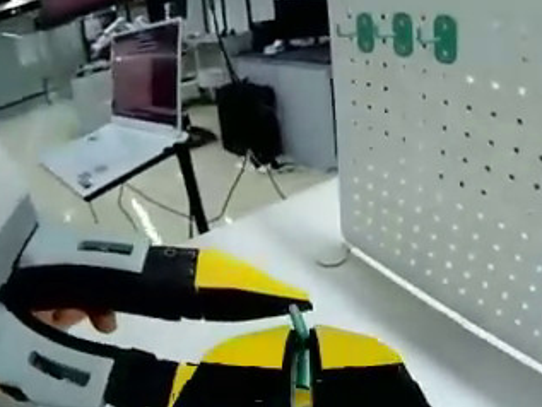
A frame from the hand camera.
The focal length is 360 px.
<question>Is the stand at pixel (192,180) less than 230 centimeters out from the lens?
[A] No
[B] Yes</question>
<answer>B</answer>
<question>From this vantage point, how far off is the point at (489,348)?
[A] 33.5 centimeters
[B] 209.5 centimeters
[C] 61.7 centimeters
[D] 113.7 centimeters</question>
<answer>A</answer>
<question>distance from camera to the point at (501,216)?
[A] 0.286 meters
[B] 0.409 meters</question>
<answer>A</answer>
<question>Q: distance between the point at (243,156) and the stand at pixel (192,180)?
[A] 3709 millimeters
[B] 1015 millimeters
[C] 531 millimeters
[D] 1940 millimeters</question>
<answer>D</answer>
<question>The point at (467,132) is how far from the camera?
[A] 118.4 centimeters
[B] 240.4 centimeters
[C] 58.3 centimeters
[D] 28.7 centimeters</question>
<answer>D</answer>
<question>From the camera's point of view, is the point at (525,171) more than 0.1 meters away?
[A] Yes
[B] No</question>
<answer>A</answer>
